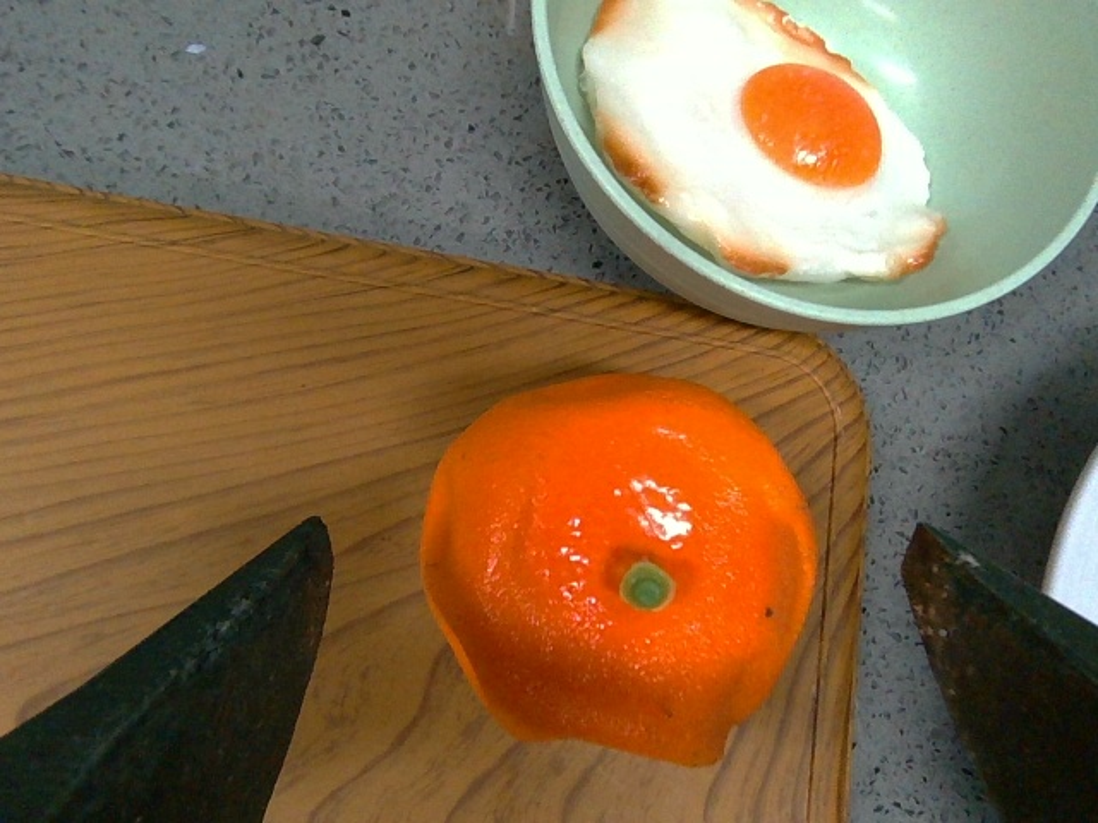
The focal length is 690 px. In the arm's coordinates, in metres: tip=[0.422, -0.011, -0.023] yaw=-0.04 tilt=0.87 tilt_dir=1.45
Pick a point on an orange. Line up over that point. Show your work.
Orange: at (621, 556)
Spot straight below the gripper: (604, 568)
Offset right in the image ≈ 0.003 m
Offset up in the image ≈ 0.001 m
Image right, in the arm's axes = (cos(yaw), sin(yaw)) = (cos(-0.04), sin(-0.04)) = (0.999, -0.040)
Image up, in the arm's axes = (-sin(yaw), cos(yaw)) = (0.040, 0.999)
Move = offset right × image right + offset up × image up = 0.003 × (0.999, -0.040) + 0.001 × (0.040, 0.999) = (0.003, 0.001) m
Target = tip + move = (0.422, -0.011) + (0.003, 0.001) = (0.425, -0.010) m
Distance to move = √(0.003² + 0.001²) = 0.003 m
Lined up before the move (within 0.02 m)? 0.003 < 0.02, so yes
